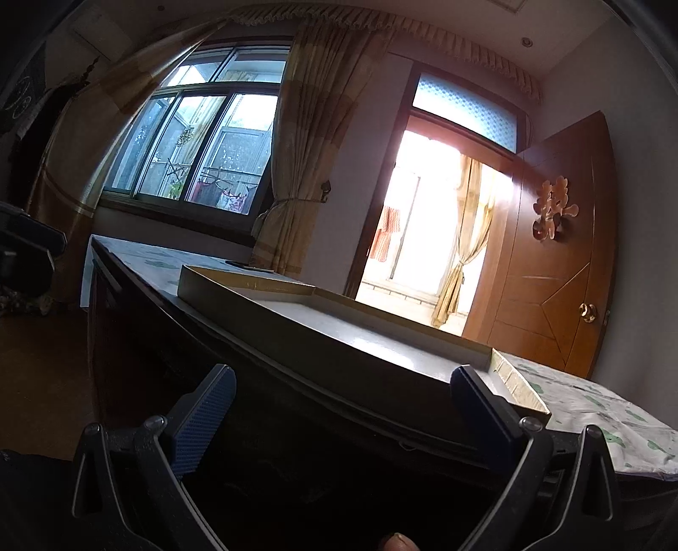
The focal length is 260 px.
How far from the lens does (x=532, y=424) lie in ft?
0.19

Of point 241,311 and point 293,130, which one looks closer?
point 241,311

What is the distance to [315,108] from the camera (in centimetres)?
100.7

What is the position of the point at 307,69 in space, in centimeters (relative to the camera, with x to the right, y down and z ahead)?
(-16.6, -109.7, 92.4)

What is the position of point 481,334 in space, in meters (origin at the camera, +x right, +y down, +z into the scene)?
(0.759, 0.220, 1.269)

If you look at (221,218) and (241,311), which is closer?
(241,311)

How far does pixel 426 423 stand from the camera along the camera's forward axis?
101mm

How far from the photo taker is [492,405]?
0.235ft

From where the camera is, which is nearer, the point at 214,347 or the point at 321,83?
the point at 214,347

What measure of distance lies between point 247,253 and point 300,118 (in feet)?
2.23

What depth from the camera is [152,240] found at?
3.515 feet

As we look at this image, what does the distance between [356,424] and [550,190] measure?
4.598 feet

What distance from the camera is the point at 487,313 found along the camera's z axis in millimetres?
1261

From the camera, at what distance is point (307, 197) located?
3.735 ft

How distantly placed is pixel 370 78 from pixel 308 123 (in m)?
0.52

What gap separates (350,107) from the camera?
1077 mm

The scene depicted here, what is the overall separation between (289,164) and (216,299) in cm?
108.5

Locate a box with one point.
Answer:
(321, 334)
